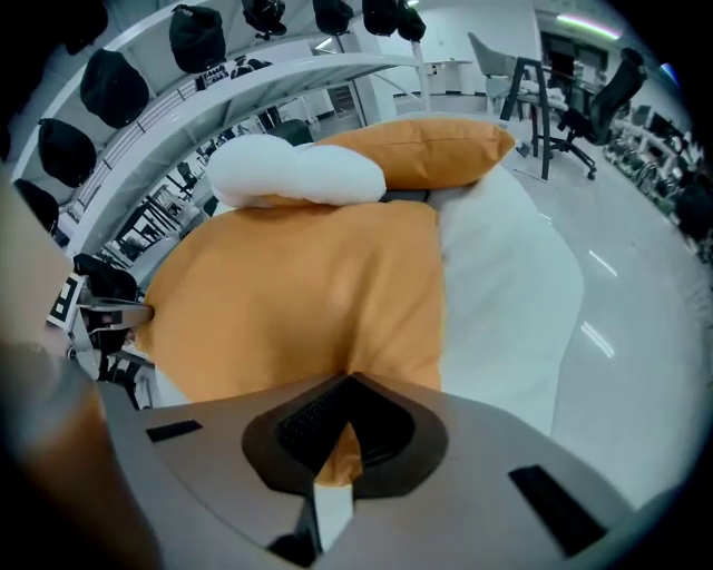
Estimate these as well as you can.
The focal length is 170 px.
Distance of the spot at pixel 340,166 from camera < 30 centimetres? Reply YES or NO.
YES.
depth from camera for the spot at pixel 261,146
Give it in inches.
6.1
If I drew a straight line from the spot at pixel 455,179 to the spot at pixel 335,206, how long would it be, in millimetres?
188
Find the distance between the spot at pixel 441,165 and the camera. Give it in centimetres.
19.2
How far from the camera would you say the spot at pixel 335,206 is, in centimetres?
23.3
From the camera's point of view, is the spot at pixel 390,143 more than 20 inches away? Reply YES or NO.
NO.
